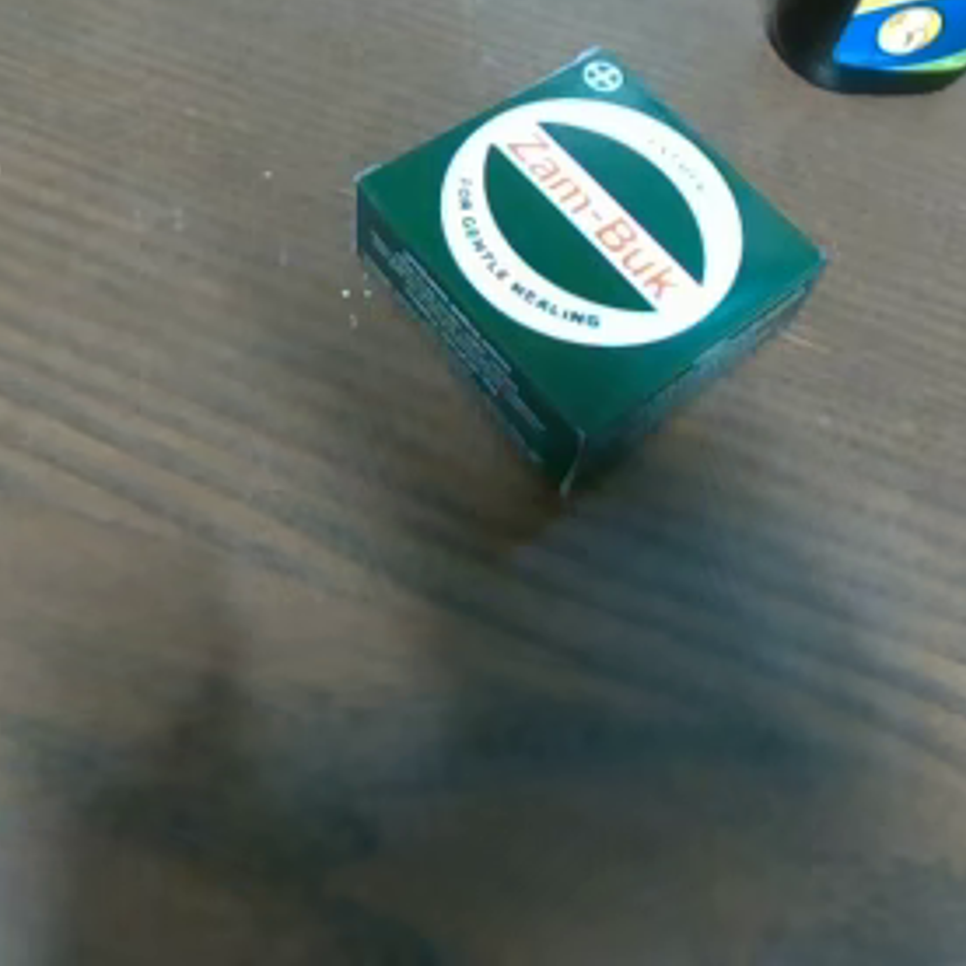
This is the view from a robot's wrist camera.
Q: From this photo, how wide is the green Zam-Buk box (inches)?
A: 2.5 in
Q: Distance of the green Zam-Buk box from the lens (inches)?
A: 8.1 in
